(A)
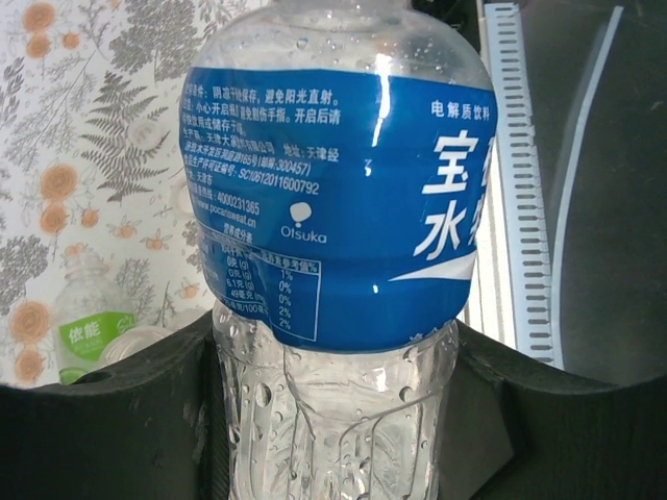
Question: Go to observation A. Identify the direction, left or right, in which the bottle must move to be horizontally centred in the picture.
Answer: right

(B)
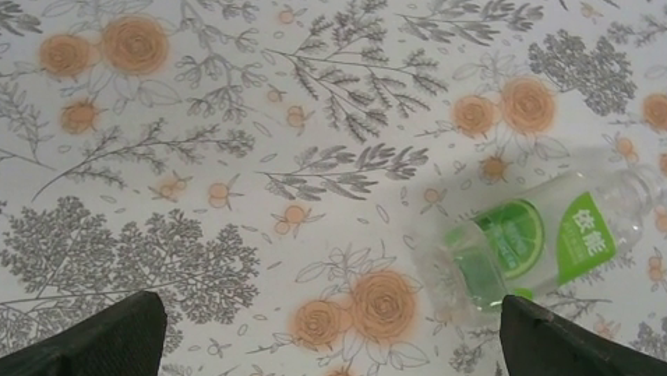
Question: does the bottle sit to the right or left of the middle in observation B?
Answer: right

